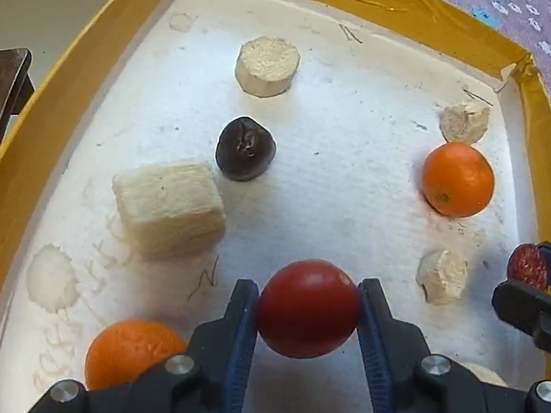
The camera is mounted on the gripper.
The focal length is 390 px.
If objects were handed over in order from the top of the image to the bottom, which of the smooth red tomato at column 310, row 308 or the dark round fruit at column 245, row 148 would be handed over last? the smooth red tomato
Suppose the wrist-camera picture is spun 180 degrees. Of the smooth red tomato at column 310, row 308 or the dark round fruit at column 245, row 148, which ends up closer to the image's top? the smooth red tomato
